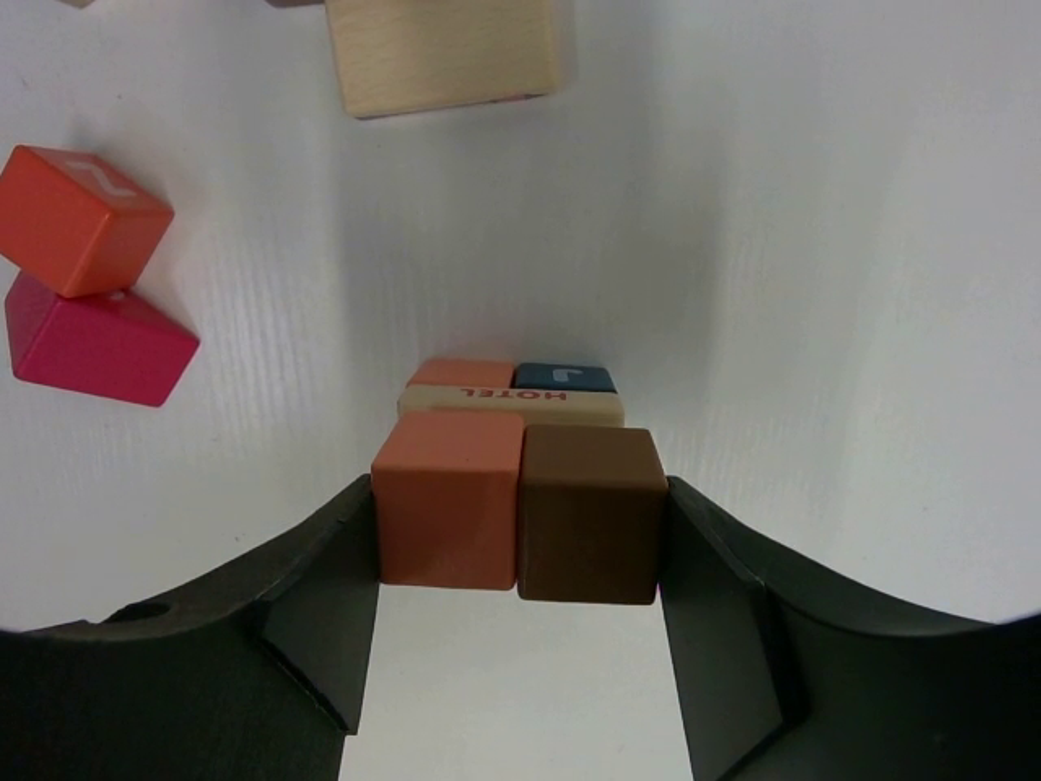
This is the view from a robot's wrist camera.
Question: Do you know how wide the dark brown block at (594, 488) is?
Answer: I'd estimate 2.8 cm.

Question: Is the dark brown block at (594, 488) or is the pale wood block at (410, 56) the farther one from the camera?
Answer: The pale wood block is farther.

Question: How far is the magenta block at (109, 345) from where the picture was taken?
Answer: 19.0 cm from the camera.

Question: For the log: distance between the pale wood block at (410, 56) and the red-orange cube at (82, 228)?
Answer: Roughly 10.0 cm.

